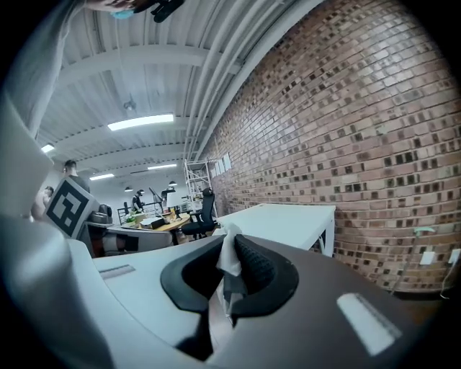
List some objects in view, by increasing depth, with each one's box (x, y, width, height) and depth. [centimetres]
wooden desk: [122, 213, 68, 32], 104.2 cm
black office chair: [182, 187, 33, 52], 190.3 cm
white metal shelving rack: [184, 160, 34, 57], 357.2 cm

